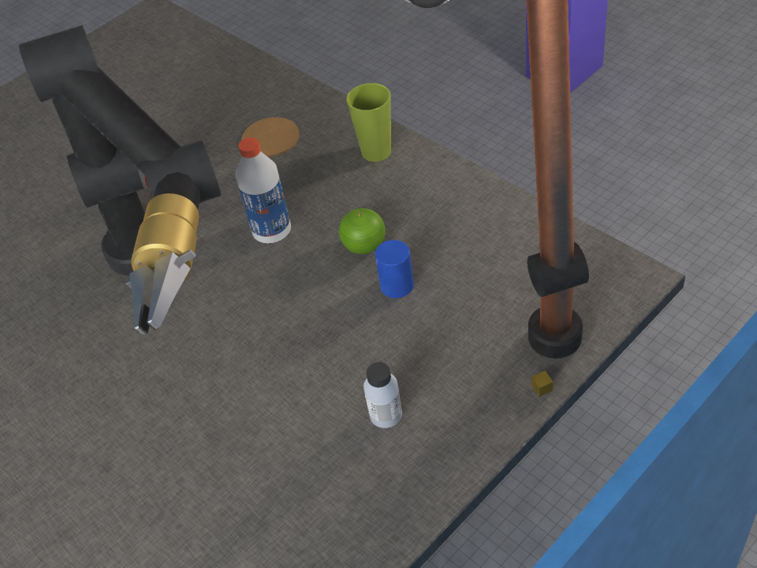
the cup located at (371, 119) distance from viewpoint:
1.57 m.
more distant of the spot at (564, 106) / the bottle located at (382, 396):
The bottle located at (382, 396).
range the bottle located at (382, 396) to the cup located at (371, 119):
0.51 m.
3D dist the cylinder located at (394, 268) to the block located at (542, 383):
0.26 m.
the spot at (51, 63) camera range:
1.29 m.
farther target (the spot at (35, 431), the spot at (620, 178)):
The spot at (620, 178).
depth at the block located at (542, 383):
1.30 m.
